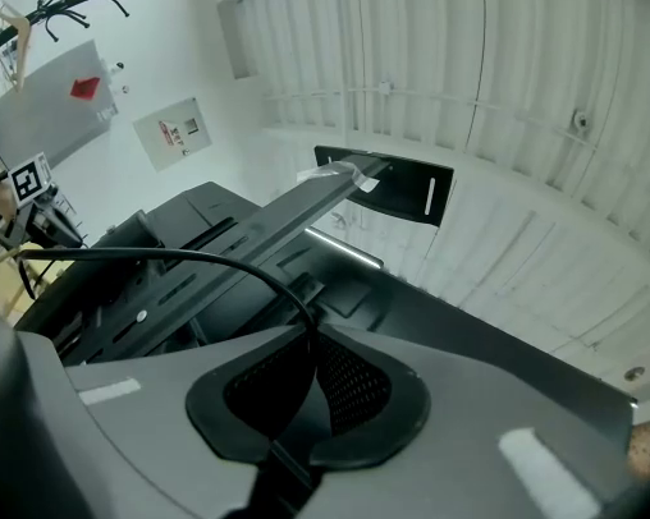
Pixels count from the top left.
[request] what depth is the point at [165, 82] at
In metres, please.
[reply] 0.886 m
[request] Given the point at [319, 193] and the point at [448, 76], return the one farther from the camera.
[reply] The point at [448, 76]
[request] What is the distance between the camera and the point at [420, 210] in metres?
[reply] 0.296 m
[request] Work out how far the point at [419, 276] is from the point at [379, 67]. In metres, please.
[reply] 1.974 m
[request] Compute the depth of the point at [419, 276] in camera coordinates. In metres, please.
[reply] 2.061 m
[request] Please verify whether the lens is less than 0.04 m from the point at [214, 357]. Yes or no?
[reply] No
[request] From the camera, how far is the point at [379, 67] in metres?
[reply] 0.894 m
